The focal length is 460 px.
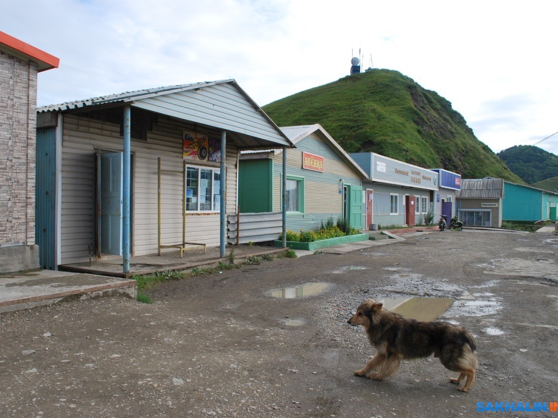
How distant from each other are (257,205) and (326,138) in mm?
4926

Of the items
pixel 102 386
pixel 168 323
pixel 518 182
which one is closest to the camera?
pixel 102 386

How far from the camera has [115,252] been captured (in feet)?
30.1

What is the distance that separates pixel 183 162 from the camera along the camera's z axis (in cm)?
1215

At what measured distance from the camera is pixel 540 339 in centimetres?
574

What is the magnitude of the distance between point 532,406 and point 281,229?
11.8 meters

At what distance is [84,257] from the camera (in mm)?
9470

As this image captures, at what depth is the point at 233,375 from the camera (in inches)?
169

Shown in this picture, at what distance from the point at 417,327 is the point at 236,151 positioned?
10731 millimetres

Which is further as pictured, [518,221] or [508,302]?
[518,221]

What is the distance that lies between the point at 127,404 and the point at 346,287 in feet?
20.0

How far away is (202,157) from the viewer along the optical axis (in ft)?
41.8

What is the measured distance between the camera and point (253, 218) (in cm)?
1419

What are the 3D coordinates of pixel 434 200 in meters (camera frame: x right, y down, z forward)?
(12.02, -0.66, 35.43)

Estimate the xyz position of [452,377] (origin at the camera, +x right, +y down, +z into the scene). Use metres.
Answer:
(1.70, 1.65, 4.49)

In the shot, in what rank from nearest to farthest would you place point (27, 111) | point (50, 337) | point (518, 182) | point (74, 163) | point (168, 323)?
point (50, 337) < point (168, 323) < point (27, 111) < point (74, 163) < point (518, 182)

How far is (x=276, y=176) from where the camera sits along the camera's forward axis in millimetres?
16203

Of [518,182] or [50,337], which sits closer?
[50,337]

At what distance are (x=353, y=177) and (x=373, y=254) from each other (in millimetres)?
7913

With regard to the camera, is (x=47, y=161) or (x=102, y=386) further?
(x=47, y=161)

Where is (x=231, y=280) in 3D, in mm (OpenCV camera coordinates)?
(-976, 1484, 9437)

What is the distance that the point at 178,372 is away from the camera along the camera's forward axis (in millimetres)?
4281

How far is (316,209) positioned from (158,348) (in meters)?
14.3
